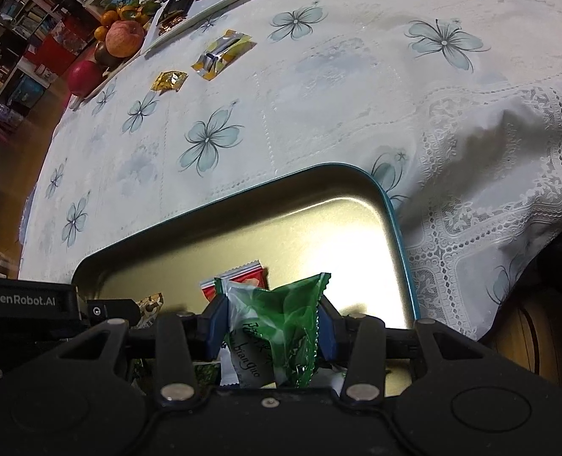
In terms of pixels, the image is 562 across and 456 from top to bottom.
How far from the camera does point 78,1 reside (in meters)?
1.731

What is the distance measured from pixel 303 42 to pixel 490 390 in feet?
1.136

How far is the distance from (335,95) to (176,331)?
238 mm

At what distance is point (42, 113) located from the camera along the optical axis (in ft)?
7.065

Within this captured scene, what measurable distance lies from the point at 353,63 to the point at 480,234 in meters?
0.185

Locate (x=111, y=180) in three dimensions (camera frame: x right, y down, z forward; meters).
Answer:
(-0.225, -0.063, 0.374)

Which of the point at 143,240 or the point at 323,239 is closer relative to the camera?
the point at 323,239

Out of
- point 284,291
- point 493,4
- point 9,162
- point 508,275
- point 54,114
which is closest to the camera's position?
point 284,291

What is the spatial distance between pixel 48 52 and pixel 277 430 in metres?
3.357

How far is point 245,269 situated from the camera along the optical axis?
21.7 cm

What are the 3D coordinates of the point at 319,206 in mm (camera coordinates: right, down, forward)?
(27, -15, 217)

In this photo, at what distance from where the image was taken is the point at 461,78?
200mm

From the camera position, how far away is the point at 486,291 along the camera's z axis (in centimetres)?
18.7

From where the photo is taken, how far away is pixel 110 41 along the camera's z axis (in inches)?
18.46

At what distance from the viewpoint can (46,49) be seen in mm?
1965

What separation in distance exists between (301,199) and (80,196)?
0.366 meters

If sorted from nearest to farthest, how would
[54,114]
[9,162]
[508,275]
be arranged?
[508,275], [54,114], [9,162]

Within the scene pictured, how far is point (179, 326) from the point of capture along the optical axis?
8.7 centimetres

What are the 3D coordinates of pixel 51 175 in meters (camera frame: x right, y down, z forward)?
(-0.466, -0.106, 0.512)

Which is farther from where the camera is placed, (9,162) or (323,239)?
(9,162)

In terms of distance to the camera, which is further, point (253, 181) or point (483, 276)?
point (253, 181)

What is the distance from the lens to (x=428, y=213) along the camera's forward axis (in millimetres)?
220

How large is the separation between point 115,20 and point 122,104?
0.348 meters
